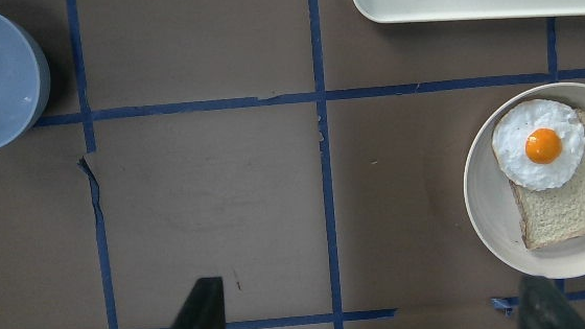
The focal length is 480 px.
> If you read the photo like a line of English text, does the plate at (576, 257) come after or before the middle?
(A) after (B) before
A
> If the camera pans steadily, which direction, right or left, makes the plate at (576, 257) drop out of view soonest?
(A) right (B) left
B
